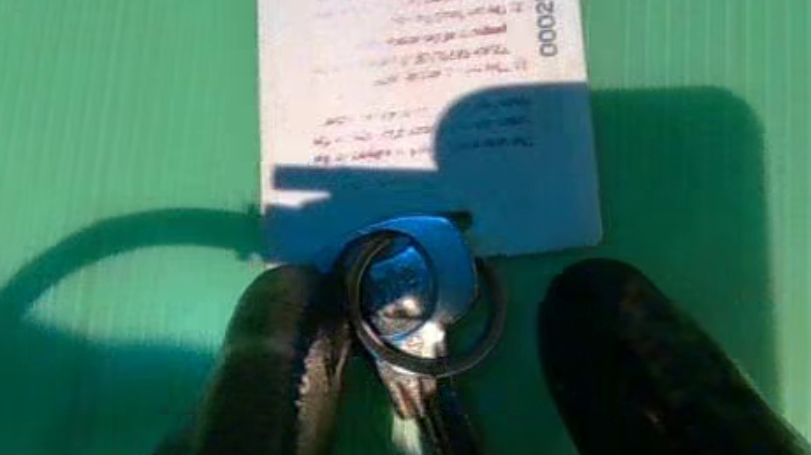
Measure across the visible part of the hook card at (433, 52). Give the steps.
Physical span ≈ 5.2 cm
Endpoints: (260, 56), (583, 50)
Span in the image = √((583 - 260)² + (56 - 50)²) = 323 px
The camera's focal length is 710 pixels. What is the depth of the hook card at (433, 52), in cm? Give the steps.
Depth = focal length · physical span / span in the image = 710 · 5.2 / 323 = 11.4 cm
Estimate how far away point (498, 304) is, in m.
0.108
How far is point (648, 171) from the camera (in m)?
0.109
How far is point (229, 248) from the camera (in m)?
0.114
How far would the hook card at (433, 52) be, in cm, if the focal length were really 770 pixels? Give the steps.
Depth = focal length · physical span / span in the image = 770 · 5.2 / 323 = 12.4 cm
